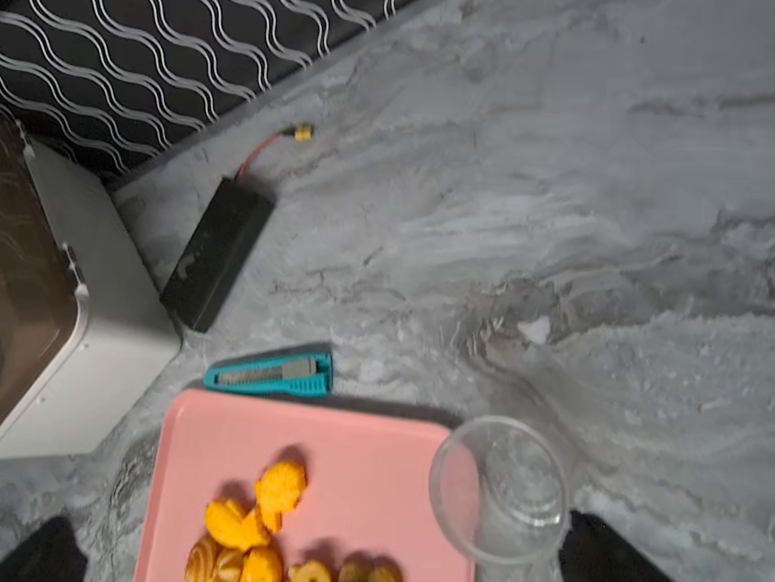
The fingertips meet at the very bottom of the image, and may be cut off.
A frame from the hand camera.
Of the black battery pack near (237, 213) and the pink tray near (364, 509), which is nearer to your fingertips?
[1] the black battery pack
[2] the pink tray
[2] the pink tray
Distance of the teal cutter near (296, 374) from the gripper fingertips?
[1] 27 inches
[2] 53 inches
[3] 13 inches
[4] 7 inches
[3] 13 inches
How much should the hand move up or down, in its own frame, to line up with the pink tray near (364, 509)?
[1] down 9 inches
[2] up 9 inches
[1] down 9 inches
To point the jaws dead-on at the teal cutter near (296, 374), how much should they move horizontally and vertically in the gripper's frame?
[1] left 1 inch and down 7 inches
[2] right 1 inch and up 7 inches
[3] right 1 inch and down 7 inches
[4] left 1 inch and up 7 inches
[1] left 1 inch and down 7 inches
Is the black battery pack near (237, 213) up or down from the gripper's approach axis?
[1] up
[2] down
[2] down
